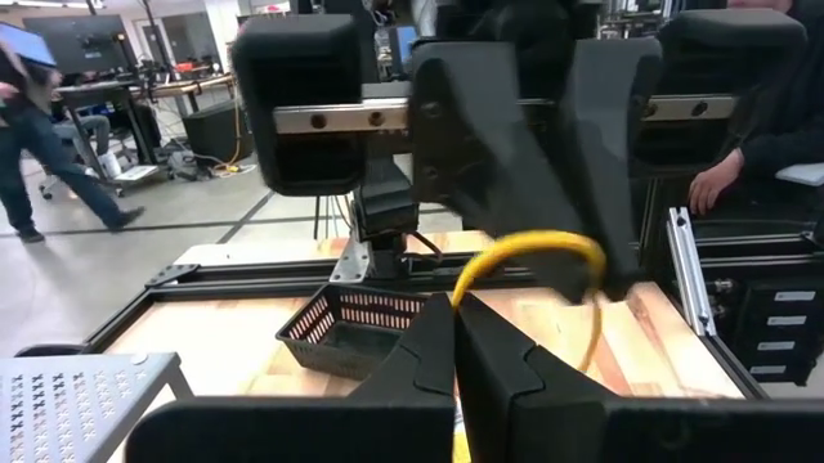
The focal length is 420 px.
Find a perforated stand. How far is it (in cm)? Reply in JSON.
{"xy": [75, 399], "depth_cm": 27.5}
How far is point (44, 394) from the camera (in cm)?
28.3
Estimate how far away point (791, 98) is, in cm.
106.1
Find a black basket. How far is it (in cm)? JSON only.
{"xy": [341, 333], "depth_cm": 51.2}
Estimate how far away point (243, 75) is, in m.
0.125
